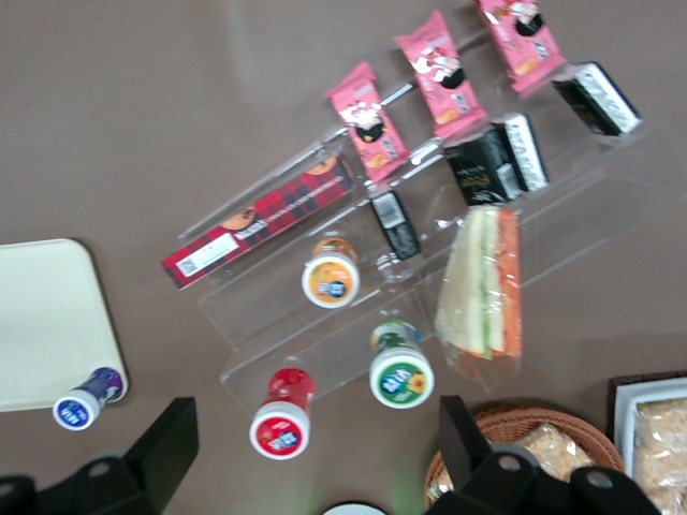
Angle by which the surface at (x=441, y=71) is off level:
1°
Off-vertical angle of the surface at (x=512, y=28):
87°
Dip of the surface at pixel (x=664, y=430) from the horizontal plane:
3°
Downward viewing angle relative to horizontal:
74°
